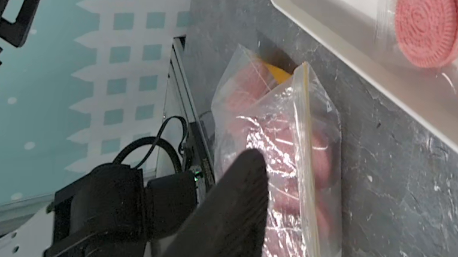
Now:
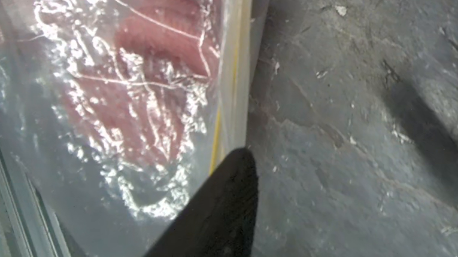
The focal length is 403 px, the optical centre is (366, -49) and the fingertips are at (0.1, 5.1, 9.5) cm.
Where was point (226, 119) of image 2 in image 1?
[318, 247]
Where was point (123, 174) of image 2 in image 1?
out of view
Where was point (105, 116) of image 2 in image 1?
[270, 248]
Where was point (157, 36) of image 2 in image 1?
[286, 201]
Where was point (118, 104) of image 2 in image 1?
[275, 241]
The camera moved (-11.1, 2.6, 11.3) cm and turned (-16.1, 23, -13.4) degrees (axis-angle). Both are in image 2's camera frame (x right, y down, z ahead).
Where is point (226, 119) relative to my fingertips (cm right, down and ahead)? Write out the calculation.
In image 1: (318, 247)
Lens distortion: small
Without the rotation = (318, 247) rotated by (16.1, -23, 13.4) degrees = (99, 94)
Shift in x = 99 − 226 = -127 px
Pixels from centre = 99 − 366 = -267 px
Depth = (focal length × move right − pixels from centre × move ahead) / shift = (403 × (-11.1) − (-267) × 11.3) / (-127) = (-4473.3 − (-3017.1)) / (-127) = -1456.2 / (-127) = 11.5 cm
Right of the camera ≈ -4.0 cm
Down from the camera ≈ 4.4 cm
Offset = (right, down, depth) − fingertips = (-4.0, 4.4, 11.5) − (0.1, 5.1, 9.5) = (-4.1, -0.7, 2.0) cm
Between the fingers? no
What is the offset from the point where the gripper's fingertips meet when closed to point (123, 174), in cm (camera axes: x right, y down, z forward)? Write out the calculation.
In image 1: out of view, so can't triangulate
Depth ≈ 12.5 cm
Right of the camera ≈ -7.6 cm
Down from the camera ≈ 6.5 cm
Offset = (right, down, depth) − fingertips = (-7.6, 6.5, 12.5) − (0.1, 5.1, 9.5) = (-7.7, 1.4, 3.0) cm
Between the fingers? no
